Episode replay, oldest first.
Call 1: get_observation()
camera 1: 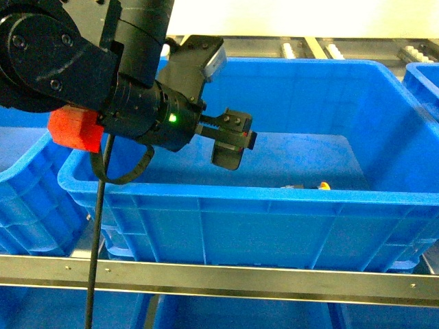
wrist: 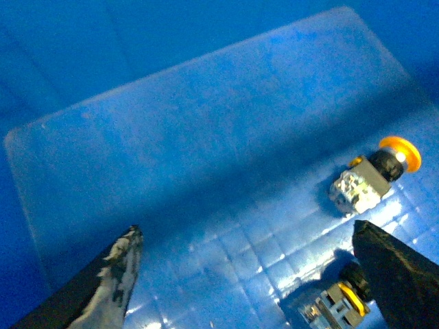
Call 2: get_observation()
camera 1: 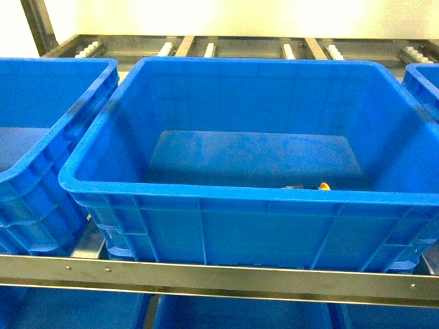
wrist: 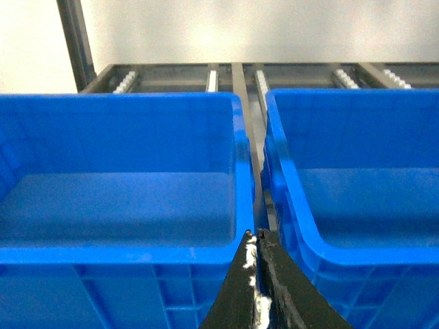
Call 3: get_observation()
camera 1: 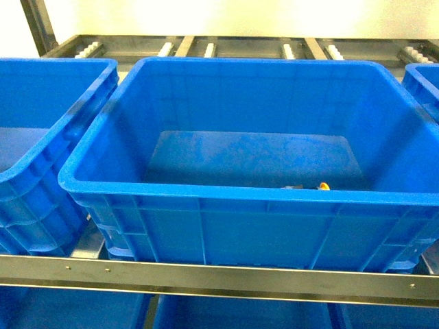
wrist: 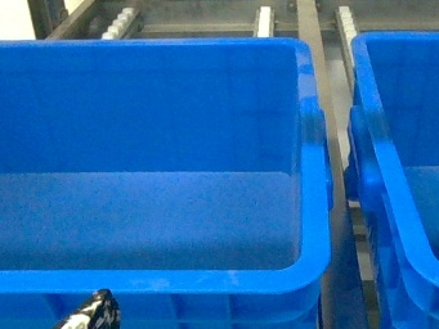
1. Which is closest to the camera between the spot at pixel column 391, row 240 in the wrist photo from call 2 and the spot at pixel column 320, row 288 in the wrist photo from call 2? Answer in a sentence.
It's the spot at pixel column 320, row 288 in the wrist photo from call 2.
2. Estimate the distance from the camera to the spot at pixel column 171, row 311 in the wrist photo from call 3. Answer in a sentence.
It's 0.259 metres away.
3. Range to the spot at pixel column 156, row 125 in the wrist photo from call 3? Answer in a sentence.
Its depth is about 0.561 metres.
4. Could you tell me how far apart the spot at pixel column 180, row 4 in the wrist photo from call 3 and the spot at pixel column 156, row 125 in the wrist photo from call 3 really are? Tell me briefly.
approx 0.616 metres
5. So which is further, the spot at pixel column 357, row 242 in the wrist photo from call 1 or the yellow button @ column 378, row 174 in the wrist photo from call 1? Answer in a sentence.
I'd go with the yellow button @ column 378, row 174 in the wrist photo from call 1.
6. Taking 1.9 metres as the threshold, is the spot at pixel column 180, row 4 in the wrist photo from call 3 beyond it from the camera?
no
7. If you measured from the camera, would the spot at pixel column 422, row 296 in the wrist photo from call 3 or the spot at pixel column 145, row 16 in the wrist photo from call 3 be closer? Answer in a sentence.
The closer one is the spot at pixel column 422, row 296 in the wrist photo from call 3.
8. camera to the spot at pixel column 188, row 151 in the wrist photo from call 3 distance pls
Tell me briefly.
Roughly 0.576 metres.
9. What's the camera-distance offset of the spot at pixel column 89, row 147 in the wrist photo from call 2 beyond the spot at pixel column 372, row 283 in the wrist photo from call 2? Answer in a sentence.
My estimate is 0.294 metres.
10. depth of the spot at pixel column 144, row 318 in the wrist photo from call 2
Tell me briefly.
0.282 metres or so.
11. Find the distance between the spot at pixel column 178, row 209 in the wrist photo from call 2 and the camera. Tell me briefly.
0.490 metres from the camera.
